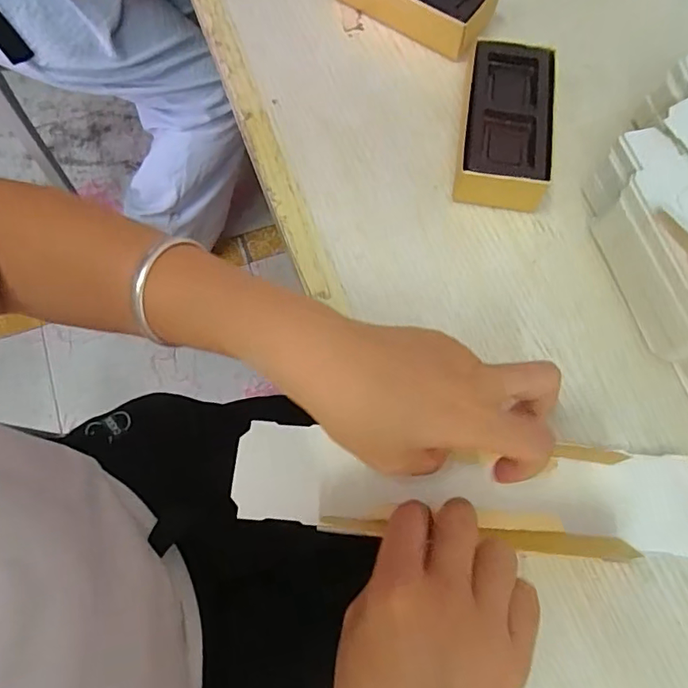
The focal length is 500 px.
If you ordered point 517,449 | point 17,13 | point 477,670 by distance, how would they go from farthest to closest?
point 17,13
point 517,449
point 477,670

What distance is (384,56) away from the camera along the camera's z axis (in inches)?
14.89

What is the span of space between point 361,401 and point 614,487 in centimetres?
16.3

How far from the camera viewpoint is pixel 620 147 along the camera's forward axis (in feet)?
1.00

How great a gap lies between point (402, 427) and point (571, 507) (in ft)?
0.41

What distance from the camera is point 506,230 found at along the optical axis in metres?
0.33

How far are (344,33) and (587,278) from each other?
0.26 m

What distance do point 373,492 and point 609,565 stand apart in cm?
12.9

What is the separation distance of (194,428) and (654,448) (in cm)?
40.0

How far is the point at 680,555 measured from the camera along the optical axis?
0.865 feet

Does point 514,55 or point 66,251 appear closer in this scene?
point 66,251

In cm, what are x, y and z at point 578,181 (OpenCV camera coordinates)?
(16.2, -11.2, 34.6)

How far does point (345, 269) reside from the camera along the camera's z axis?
0.32 meters

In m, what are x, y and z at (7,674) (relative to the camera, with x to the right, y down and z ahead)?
(-0.133, 0.131, 0.200)

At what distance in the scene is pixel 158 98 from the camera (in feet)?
2.65

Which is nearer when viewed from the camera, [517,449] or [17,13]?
[517,449]

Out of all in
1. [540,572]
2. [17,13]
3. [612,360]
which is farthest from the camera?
[17,13]

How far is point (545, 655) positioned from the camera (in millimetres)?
249

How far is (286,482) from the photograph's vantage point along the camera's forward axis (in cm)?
27.3

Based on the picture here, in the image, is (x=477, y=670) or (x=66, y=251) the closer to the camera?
(x=477, y=670)

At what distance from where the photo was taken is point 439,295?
1.021 ft

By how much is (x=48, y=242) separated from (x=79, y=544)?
169 millimetres

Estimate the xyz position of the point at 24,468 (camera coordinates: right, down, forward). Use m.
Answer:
(-0.177, 0.069, 0.279)
